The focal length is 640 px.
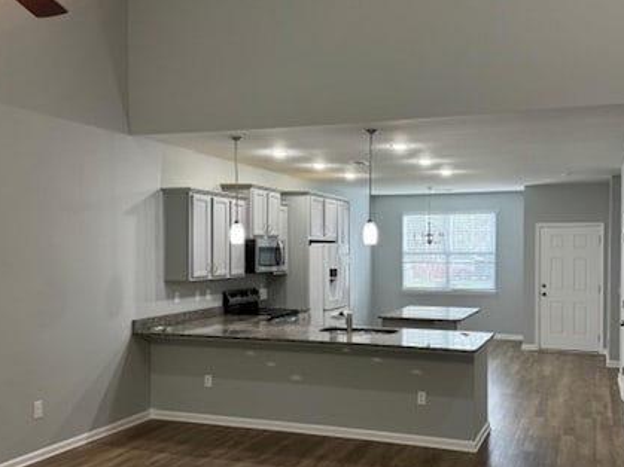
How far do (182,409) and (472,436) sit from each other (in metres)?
2.82

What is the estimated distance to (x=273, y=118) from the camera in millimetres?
5500

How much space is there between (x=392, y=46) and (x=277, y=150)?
221 centimetres

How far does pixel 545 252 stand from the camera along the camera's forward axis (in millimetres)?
9922

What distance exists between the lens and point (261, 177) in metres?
8.62

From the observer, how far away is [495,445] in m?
5.22

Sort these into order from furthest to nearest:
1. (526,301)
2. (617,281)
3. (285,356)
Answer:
(526,301) → (617,281) → (285,356)

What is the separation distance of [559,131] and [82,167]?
4.09 m

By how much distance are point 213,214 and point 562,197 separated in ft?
19.1

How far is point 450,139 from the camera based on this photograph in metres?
5.93

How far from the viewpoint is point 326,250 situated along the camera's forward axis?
9140mm

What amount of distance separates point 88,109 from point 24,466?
294 centimetres

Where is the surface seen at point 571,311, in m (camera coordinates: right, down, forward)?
(4.06, 1.22, 9.72)

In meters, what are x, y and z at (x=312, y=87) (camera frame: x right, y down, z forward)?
(0.01, -1.22, 5.35)

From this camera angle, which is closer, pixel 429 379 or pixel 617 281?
pixel 429 379

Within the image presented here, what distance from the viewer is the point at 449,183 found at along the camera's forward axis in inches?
395

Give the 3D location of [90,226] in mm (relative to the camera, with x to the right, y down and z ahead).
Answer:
(-1909, -53, 5618)

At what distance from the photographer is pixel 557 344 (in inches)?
385

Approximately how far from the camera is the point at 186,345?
6.20 metres

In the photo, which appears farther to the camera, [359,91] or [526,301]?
[526,301]

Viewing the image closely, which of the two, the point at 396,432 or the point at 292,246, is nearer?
the point at 396,432

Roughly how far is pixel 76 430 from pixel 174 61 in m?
3.35

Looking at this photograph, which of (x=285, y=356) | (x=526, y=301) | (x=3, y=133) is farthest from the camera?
(x=526, y=301)
